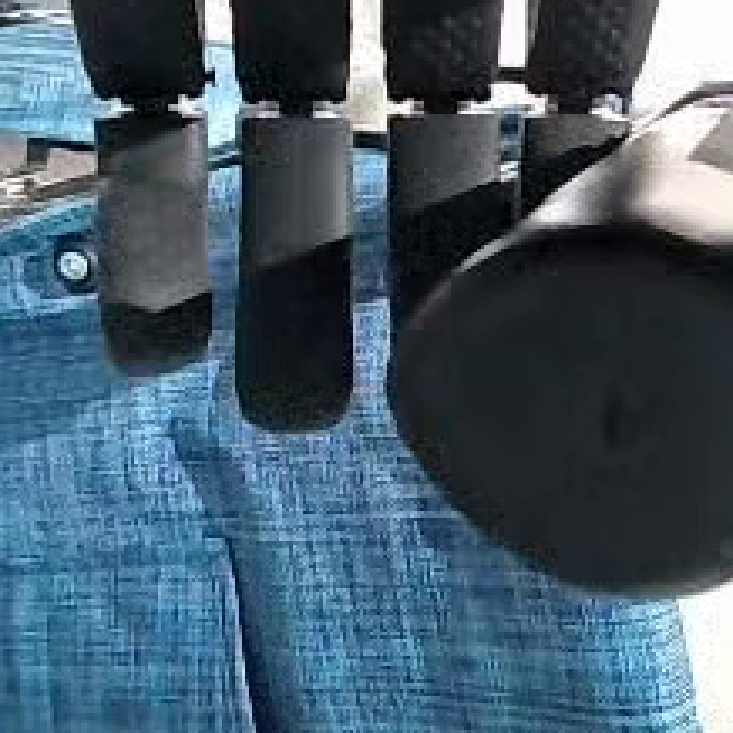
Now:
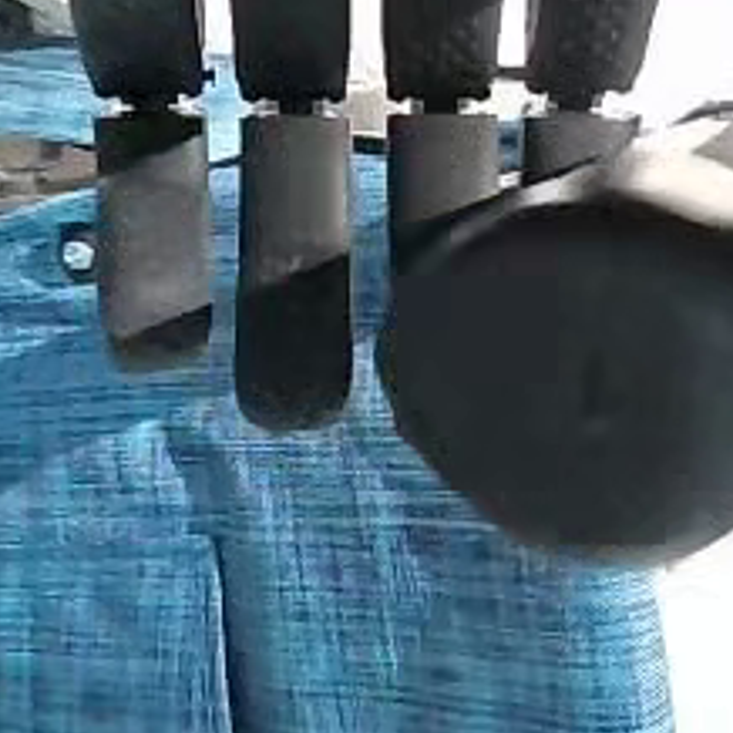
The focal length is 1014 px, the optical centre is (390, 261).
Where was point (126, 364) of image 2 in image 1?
on the gripper
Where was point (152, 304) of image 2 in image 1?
moved
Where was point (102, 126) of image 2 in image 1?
on the gripper
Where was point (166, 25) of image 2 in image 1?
on the gripper
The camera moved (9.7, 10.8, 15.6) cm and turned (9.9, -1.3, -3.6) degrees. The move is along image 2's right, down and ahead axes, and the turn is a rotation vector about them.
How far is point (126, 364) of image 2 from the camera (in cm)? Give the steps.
Match in image 1: it moves with the camera, so can't triangulate
Depth by eye ≈ 12.9 cm
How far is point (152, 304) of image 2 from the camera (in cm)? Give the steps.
Match in image 1: it moved, so can't triangulate
Depth by eye ≈ 12.7 cm
